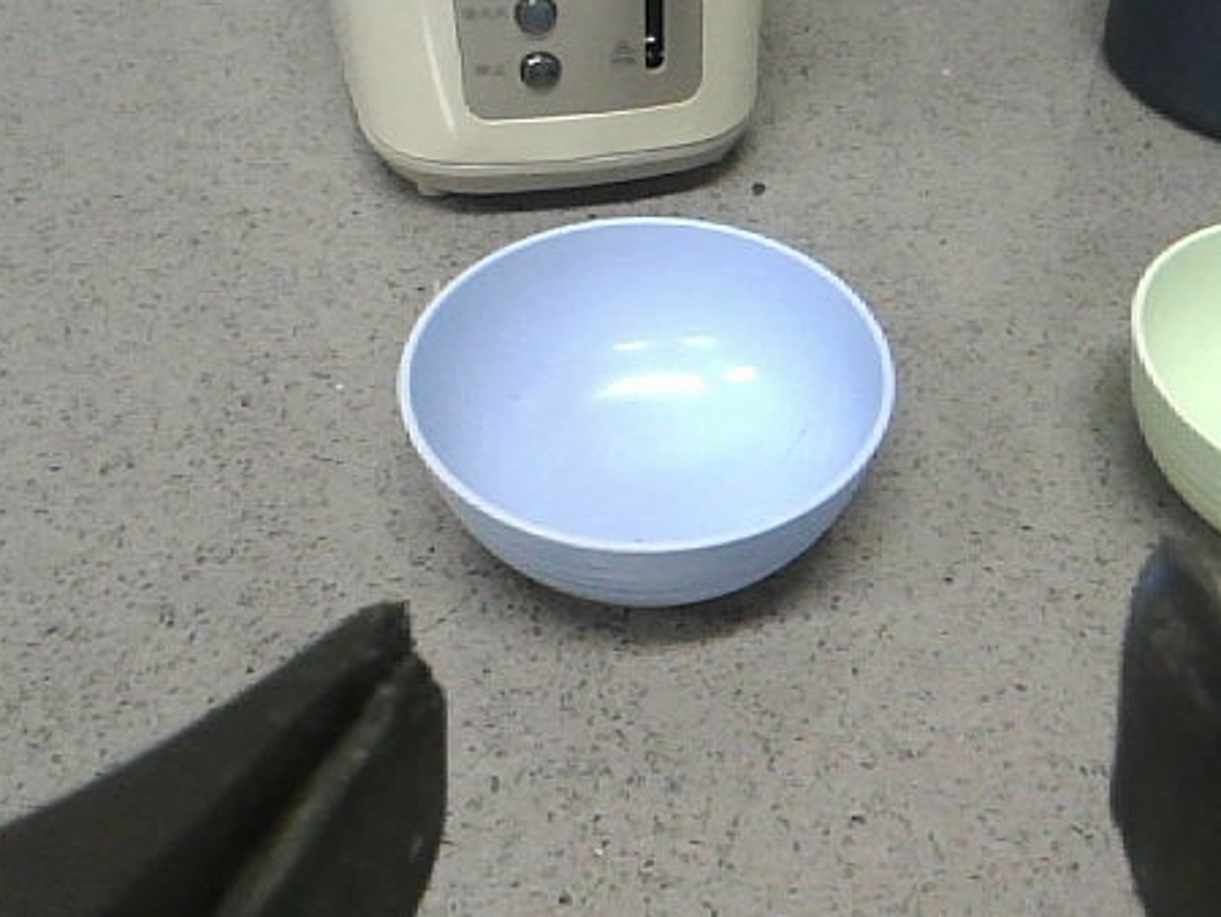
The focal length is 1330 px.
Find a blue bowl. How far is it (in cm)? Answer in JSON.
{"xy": [649, 402], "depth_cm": 41.0}
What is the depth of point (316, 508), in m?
0.384
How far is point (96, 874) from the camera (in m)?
0.070
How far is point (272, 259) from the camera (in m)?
0.461
